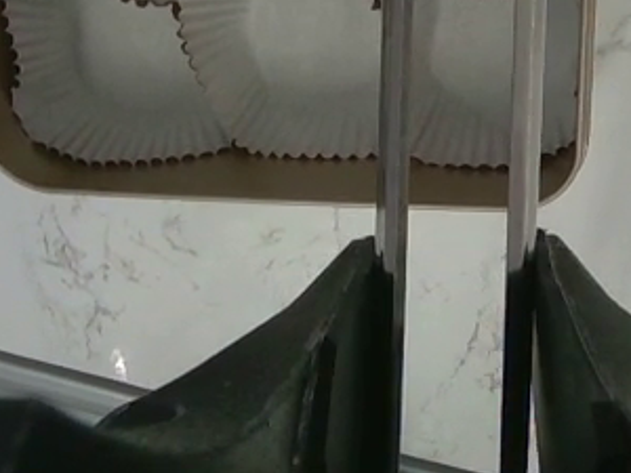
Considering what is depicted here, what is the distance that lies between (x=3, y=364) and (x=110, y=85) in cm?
19.0

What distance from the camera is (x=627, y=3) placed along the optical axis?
0.24m

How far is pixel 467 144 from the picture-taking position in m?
0.26

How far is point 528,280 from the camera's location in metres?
0.13

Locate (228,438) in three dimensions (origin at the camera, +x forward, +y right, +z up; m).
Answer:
(0.066, -0.006, -0.015)

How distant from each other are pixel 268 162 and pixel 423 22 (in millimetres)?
68

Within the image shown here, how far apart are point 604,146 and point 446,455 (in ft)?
0.56

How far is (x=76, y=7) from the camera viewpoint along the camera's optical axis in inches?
10.79

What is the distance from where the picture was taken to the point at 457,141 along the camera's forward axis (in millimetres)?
263

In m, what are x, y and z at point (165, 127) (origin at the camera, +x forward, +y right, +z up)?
(0.280, -0.048, 0.036)

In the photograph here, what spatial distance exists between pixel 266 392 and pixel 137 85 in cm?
21.3

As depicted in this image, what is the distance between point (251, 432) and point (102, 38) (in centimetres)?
23.2

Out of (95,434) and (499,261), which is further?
(499,261)

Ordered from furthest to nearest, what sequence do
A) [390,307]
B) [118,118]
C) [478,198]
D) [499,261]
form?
[499,261]
[118,118]
[478,198]
[390,307]

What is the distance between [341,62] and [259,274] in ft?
0.38

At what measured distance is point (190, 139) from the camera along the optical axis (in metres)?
0.28

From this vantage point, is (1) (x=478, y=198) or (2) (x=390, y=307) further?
(1) (x=478, y=198)

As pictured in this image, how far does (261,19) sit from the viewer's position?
0.838 feet

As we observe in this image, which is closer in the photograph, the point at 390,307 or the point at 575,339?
the point at 575,339

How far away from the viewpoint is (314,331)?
0.331 feet

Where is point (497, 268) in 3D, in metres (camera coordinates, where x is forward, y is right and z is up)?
(0.315, 0.070, -0.012)

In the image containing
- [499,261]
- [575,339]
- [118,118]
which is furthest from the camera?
[499,261]

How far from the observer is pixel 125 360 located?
15.66 inches
